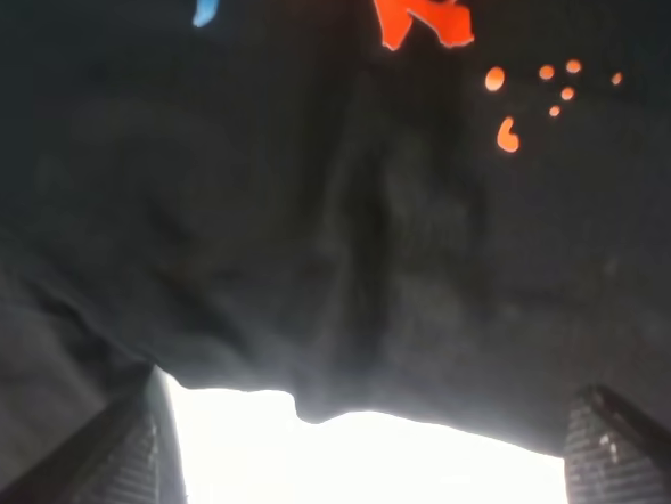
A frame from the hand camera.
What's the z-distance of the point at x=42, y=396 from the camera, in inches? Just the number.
8.5

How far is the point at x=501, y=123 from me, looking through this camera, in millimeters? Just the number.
170

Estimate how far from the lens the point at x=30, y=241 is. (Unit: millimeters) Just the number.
198

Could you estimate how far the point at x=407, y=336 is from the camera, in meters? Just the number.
0.192

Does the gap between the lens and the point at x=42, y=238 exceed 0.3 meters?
No.

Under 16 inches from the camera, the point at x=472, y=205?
Yes.

